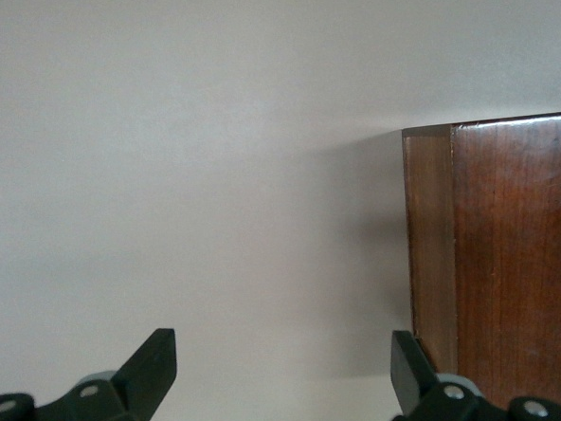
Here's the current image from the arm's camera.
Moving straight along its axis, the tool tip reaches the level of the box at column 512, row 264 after 201 millimetres.
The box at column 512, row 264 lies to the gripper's right.
